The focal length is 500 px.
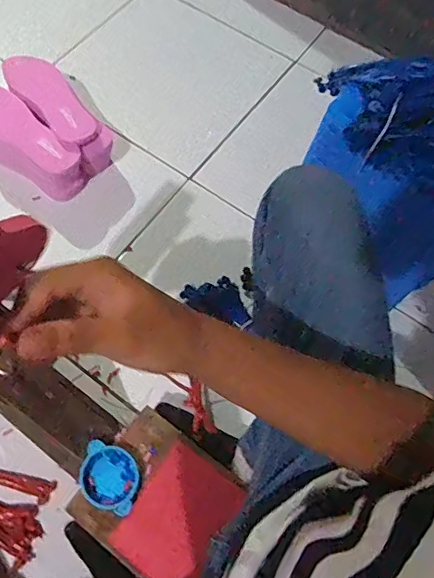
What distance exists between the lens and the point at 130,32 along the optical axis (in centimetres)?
121.3

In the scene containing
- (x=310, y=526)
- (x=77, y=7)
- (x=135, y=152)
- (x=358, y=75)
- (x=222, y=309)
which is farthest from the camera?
(x=77, y=7)

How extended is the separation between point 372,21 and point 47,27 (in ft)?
2.498

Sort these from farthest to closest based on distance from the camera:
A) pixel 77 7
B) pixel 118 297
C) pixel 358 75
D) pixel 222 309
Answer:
pixel 77 7 → pixel 222 309 → pixel 358 75 → pixel 118 297

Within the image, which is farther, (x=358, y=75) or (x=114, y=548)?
(x=358, y=75)

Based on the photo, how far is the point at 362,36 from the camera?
1.117 meters

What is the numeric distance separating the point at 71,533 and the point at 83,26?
1137 mm

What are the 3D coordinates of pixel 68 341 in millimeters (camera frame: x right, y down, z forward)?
(-83, 29, 272)

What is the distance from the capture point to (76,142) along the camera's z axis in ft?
2.682

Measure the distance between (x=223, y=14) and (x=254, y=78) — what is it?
0.162 metres

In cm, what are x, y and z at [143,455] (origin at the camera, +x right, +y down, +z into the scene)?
(-9.9, 21.6, 65.4)

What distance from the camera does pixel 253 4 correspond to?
3.700 ft

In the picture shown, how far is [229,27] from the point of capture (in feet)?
3.688

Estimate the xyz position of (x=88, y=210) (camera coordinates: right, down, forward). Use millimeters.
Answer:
(-236, -143, 882)

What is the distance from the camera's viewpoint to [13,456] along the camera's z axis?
70.9cm

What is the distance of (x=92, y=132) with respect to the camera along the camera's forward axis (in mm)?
834

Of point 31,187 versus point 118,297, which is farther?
point 31,187

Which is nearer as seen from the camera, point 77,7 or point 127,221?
point 127,221

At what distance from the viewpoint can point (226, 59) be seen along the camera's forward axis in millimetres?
1198

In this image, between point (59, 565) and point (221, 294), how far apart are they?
0.442 metres

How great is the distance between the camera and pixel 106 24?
47.45 inches

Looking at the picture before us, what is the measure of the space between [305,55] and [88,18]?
543mm

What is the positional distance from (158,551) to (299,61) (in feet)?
3.110
